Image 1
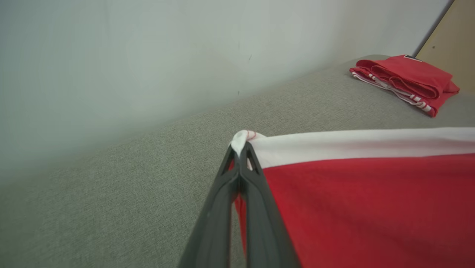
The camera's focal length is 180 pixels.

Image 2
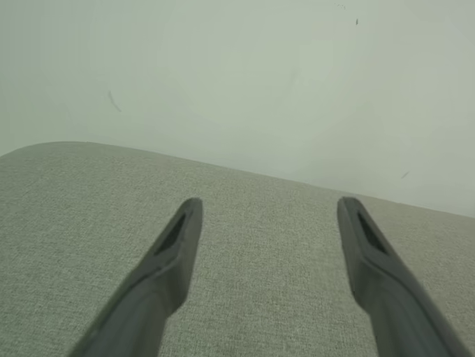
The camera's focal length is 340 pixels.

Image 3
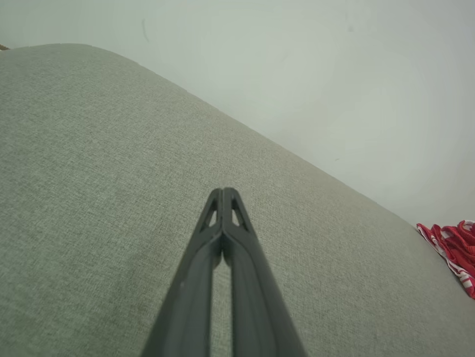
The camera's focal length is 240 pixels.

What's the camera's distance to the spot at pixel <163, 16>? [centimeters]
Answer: roughly 47.1cm
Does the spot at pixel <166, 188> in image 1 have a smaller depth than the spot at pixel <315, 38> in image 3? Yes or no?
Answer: yes
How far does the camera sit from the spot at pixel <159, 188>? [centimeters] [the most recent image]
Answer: roughly 20.1cm
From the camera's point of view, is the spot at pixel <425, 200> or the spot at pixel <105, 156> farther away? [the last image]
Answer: the spot at pixel <425, 200>
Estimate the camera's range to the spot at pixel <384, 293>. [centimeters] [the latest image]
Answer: roughly 26.4cm
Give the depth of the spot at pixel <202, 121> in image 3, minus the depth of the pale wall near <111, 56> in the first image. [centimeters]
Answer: 6.9cm
